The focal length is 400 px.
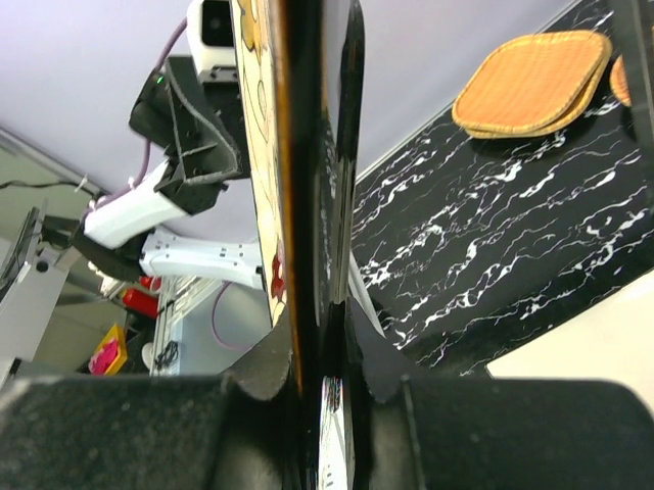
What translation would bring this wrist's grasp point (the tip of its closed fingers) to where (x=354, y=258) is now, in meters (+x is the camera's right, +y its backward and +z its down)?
(0.044, -0.585, -0.002)

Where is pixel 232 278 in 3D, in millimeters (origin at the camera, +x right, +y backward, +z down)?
(-158, -641, 46)

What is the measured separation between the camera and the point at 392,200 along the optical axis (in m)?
0.748

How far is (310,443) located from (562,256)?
491mm

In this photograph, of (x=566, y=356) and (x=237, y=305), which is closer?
(x=566, y=356)

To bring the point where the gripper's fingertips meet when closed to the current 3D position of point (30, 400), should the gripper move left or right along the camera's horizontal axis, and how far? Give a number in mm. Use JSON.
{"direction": "left", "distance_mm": 23}

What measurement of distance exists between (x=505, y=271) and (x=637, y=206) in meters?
0.164

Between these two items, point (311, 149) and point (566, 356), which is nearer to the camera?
point (311, 149)

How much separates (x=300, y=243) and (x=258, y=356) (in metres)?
0.029

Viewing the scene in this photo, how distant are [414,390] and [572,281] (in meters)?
0.518

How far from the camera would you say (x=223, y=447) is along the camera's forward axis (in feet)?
0.139

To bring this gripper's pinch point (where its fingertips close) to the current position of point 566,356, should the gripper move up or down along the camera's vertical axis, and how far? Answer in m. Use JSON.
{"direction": "down", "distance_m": 0.091}

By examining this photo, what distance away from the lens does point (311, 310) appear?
0.083 meters

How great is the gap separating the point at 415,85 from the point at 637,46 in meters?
0.592

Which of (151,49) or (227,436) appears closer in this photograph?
(227,436)

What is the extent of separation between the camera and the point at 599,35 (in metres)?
0.584

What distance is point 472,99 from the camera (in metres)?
0.693

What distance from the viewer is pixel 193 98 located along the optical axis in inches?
11.91

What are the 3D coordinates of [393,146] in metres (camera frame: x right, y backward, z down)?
(0.134, -0.853, -0.219)

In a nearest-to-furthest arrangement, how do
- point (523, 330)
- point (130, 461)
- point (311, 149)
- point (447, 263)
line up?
point (130, 461)
point (311, 149)
point (523, 330)
point (447, 263)

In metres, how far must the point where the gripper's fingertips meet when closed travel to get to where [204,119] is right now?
0.206

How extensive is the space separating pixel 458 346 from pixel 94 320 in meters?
2.877

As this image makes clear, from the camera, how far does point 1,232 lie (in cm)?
88.2

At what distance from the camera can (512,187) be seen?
1.942ft

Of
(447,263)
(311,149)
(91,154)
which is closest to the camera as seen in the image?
(311,149)

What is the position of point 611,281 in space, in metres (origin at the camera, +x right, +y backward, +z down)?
(0.314, -0.442, 0.036)

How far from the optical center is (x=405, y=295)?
0.618m
